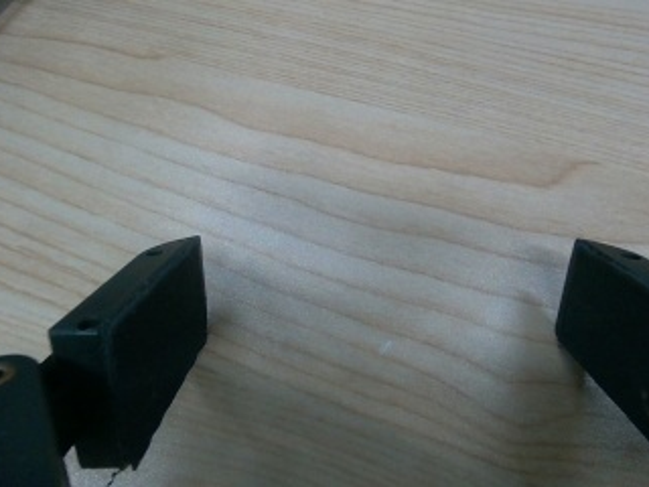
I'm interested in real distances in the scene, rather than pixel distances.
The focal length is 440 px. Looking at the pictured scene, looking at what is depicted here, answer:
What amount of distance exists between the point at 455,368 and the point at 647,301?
0.135 feet

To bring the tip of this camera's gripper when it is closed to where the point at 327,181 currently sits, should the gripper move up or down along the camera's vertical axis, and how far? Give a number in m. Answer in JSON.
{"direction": "up", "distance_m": 0.023}

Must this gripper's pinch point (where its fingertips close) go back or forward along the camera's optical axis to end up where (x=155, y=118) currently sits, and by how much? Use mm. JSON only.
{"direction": "forward", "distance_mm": 21}

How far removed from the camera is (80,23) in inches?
6.10

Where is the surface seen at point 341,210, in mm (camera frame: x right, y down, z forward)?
(5, -9, 116)

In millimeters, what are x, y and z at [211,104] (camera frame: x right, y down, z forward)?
(-34, -42, 135)

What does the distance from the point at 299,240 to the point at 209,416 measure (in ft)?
0.149

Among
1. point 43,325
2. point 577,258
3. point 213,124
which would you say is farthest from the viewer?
point 213,124

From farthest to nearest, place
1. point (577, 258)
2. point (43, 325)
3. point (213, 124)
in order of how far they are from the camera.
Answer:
point (213, 124) → point (43, 325) → point (577, 258)

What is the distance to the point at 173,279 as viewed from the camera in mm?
77

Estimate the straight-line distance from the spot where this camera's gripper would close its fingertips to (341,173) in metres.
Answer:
0.028

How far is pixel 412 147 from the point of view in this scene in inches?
4.91

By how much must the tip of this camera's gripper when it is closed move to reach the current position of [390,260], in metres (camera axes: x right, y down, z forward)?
(0.004, -0.002, -0.004)

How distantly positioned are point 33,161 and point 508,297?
0.133m

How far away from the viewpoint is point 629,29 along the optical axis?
14.4 cm

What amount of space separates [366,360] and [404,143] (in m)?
0.063

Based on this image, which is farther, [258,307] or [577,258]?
[258,307]

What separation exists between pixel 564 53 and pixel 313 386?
131 millimetres

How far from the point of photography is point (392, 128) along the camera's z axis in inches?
5.03

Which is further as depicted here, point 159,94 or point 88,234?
point 159,94

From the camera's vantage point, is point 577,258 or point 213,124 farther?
point 213,124

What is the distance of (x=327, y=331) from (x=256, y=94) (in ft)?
0.256

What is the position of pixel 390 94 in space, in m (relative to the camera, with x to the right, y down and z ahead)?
(0.020, -0.046, 0.134)

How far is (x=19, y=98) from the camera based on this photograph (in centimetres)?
13.9

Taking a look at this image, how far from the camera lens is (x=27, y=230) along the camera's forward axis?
11.6 centimetres

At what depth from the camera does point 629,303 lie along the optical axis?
0.228ft

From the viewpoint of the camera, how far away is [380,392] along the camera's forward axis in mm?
94
